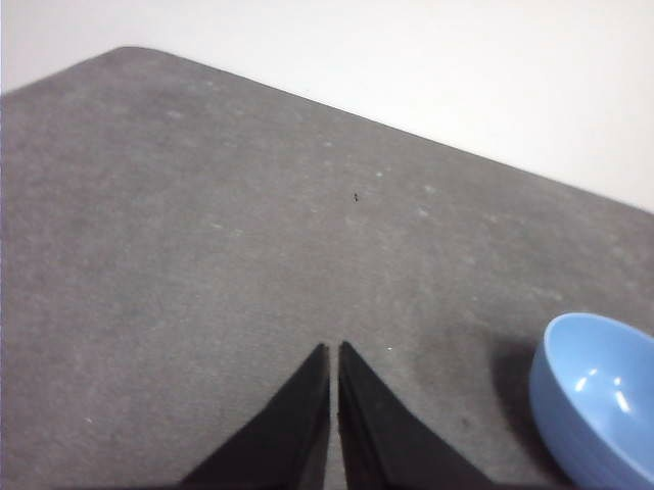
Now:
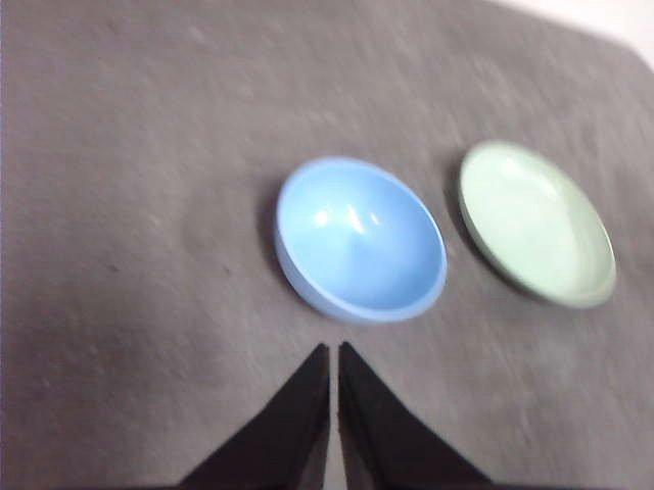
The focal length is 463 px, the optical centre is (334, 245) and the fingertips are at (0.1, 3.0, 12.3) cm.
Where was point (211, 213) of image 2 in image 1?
[444, 356]
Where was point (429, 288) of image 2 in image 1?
out of view
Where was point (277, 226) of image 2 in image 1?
[541, 364]
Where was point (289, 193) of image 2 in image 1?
[549, 331]
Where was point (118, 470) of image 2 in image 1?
out of view
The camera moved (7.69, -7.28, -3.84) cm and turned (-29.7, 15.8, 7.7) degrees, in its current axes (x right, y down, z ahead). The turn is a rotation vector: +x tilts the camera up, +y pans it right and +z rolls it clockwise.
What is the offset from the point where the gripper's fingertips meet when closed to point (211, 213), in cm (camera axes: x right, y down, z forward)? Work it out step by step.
In image 1: (444, 356)
Lens distortion: small
Without the rotation = (444, 356) rotated by (29.7, -15.8, -7.7) degrees = (310, 103)
Parallax in y = 103 - 213 = -110 px
Pixels from centre = 103 - 245 = -142 px
Depth = (focal length * move down - pixels from centre * move ahead) / parallax = (463 * (-7.28) - (-142) * (-3.84)) / (-110) = (-3370.64 - 545.28) / (-110) = -3915.92 / (-110) = 35.6 cm
Right of the camera = (x - centre x) * depth / focal length = (211 - 334) * 35.6 / 463 = -9.5 cm
Down from the camera = (y - centre y) * depth / focal length = (213 - 245) * 35.6 / 463 = -2.5 cm
Offset = (right, down, depth) - fingertips = (-9.5, -2.5, 35.6) - (0.1, 3.0, 12.3) = (-9.6, -5.5, 23.3) cm
Is that point where the fingertips would close? no
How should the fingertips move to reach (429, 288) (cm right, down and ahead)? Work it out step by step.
In image 1: out of view, so can't triangulate
Depth by eye: about 34.0 cm
Right of the camera = (x - centre x) * depth / focal length = (429 - 334) * 34.0 / 463 = 7.0 cm
Down from the camera = (y - centre y) * depth / focal length = (288 - 245) * 34.0 / 463 = 3.2 cm
Offset = (right, down, depth) - fingertips = (7.0, 3.2, 34.0) - (0.1, 3.0, 12.3) = (6.9, 0.2, 21.7) cm
Is that point where the fingertips would close? no
